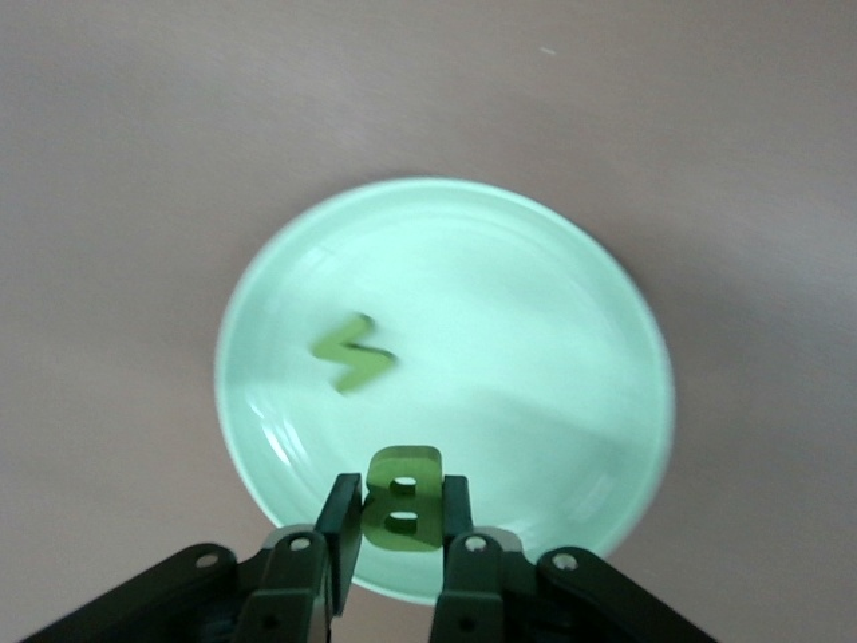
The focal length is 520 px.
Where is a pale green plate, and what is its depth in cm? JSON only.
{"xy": [530, 369], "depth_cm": 24.0}
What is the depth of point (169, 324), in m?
0.265
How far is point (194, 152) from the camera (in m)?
0.241
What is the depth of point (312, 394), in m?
0.256
